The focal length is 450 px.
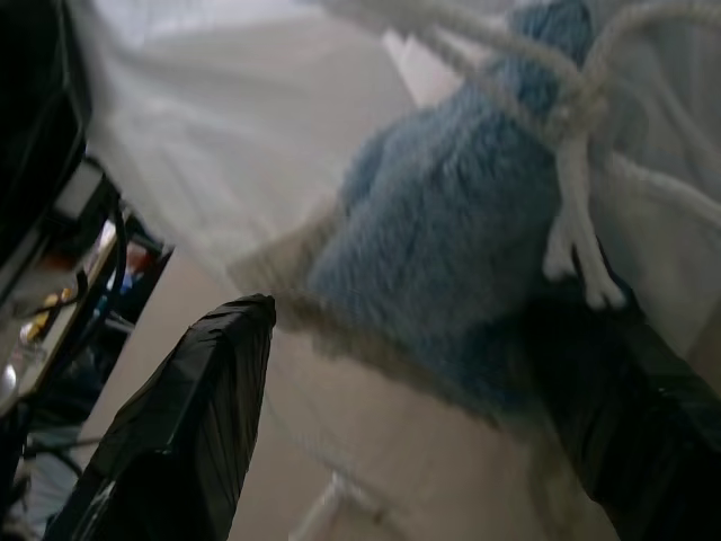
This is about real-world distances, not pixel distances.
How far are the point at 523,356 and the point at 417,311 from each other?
2.1cm

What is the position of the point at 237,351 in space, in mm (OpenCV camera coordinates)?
(-19, 13, 73)

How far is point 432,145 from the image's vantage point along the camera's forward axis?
6.9 cm

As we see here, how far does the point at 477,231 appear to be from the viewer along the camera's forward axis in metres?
0.069

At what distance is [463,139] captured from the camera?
0.065 meters

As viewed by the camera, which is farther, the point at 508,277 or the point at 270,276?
the point at 270,276

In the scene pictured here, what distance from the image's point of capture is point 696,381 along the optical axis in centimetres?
6.1

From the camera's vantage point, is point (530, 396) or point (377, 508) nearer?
point (530, 396)

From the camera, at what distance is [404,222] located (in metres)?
0.073

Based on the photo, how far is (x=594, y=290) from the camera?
2.73 inches

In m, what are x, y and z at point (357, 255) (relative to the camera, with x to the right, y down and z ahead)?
(0.001, -0.003, 0.080)

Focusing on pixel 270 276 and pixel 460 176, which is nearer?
pixel 460 176

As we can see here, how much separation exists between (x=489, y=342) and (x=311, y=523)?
14.2cm

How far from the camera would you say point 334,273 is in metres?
0.085

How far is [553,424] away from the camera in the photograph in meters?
0.079

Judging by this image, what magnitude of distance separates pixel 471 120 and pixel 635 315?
0.040 meters

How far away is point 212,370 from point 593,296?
59 millimetres

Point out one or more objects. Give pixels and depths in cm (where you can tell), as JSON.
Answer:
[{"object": "knotted cord", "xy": [573, 225]}, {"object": "towel", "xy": [451, 259], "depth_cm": 7.3}]
